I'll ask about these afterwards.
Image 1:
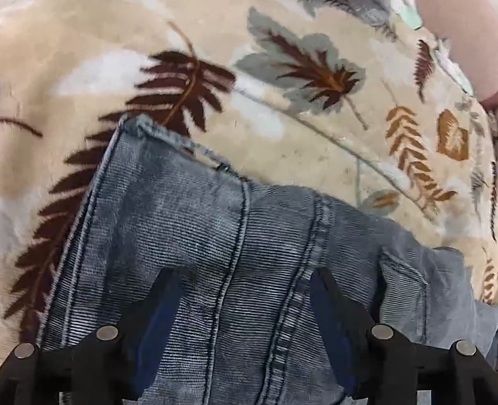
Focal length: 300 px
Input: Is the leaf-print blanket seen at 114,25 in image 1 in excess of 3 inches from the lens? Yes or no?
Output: yes
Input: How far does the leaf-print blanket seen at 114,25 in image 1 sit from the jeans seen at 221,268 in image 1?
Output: around 6.6 inches
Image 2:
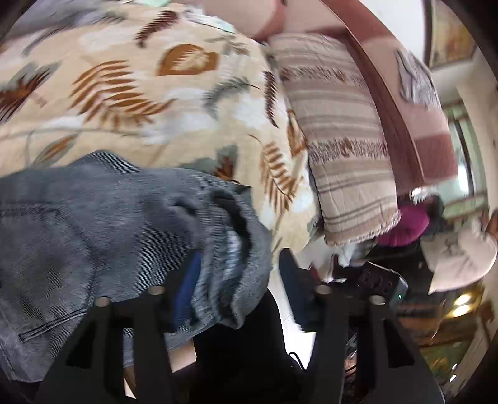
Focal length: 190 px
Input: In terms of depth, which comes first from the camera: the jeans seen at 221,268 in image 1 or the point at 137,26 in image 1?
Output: the jeans seen at 221,268 in image 1
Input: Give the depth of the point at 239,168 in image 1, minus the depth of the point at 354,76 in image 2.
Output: -11.0 inches
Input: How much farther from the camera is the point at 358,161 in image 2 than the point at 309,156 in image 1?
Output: 8.6 inches
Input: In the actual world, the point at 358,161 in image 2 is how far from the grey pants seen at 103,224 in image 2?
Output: around 21.7 inches
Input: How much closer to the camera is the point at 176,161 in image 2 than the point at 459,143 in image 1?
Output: 8.4 inches
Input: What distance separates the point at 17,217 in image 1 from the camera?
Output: around 4.5 inches
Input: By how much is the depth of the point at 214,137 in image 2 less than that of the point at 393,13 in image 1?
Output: 6.9 inches
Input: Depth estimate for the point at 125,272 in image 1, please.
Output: around 4.7 inches
